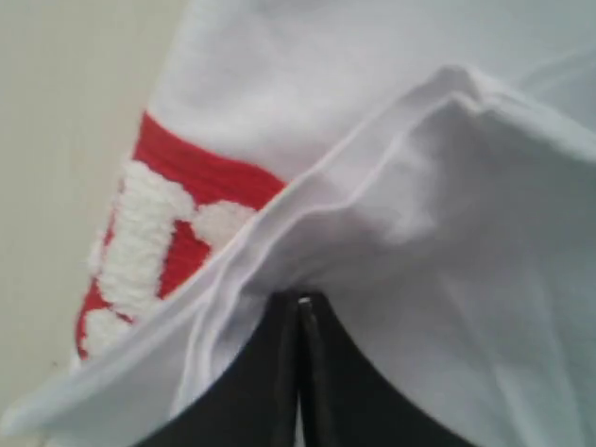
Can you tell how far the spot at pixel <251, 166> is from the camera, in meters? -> 0.134
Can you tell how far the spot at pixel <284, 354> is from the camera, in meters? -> 0.087
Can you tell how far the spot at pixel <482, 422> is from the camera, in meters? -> 0.134
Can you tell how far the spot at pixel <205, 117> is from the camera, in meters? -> 0.139
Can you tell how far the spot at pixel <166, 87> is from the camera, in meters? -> 0.142
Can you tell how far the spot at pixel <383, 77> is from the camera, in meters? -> 0.131
